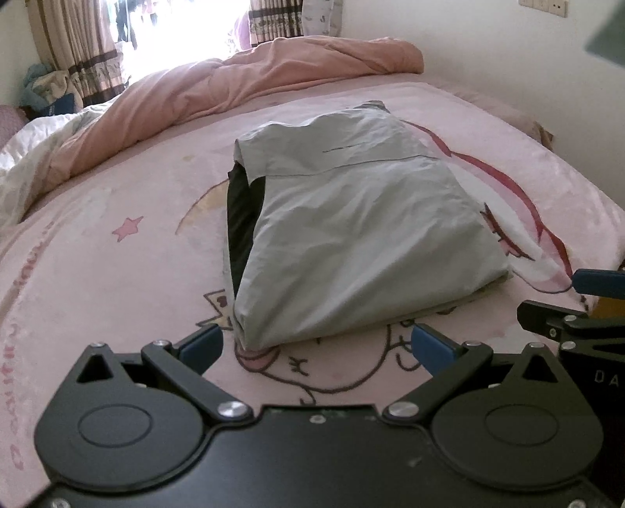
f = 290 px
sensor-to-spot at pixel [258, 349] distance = 17.9 centimetres
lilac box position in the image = Not in view
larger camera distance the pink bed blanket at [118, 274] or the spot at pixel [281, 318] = The pink bed blanket at [118, 274]
